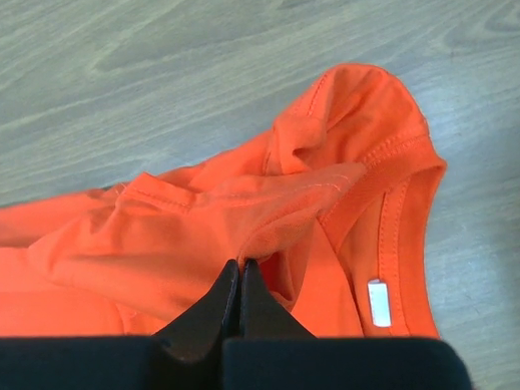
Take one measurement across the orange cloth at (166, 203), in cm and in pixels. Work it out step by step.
Physical size ~ 29.1 cm
Endpoints: (14, 206), (431, 199)
Size in pixels = sqrt((431 - 14)**2 + (206 - 199)**2) = 417 px
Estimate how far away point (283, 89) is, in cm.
24.8
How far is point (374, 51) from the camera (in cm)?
23.4
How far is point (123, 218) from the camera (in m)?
0.239
